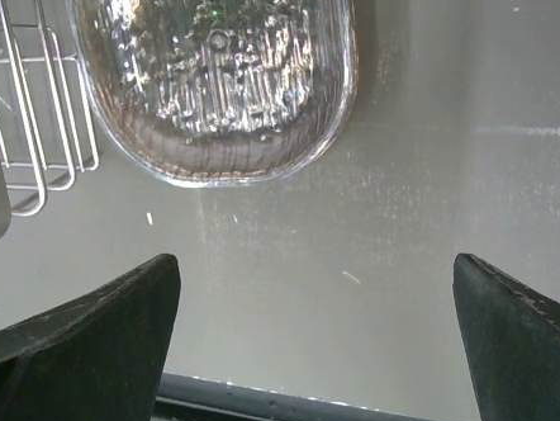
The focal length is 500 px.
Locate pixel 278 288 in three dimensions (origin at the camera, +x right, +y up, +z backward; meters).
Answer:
(-0.001, -0.048, -0.312)

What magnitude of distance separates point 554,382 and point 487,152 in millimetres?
179

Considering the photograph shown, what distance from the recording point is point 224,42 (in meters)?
0.25

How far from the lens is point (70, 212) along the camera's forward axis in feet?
1.16

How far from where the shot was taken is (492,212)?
24.9 cm

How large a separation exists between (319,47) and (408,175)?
8.2 centimetres

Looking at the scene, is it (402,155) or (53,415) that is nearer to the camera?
(53,415)

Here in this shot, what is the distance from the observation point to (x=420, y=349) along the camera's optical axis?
289mm

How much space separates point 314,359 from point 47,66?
25.0 cm

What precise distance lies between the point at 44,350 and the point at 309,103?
18.1 cm

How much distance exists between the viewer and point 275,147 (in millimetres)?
252

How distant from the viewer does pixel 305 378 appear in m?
0.33

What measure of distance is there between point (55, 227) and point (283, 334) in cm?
17.8

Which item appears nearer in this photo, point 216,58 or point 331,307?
point 216,58

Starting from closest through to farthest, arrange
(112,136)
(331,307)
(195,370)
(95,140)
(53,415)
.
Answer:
(53,415)
(112,136)
(331,307)
(95,140)
(195,370)

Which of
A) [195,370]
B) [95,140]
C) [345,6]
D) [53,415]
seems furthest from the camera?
[195,370]

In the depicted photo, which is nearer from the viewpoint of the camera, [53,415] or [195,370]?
[53,415]

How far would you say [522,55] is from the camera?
22.1 cm

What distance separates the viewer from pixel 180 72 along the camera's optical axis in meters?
0.27

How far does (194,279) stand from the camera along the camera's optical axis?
0.33 m

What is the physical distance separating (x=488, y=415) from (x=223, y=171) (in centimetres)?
18.5

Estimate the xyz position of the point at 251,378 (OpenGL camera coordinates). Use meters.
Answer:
(-0.019, -0.114, -0.343)

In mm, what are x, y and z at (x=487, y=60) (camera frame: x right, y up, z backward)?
(99, 72, -228)
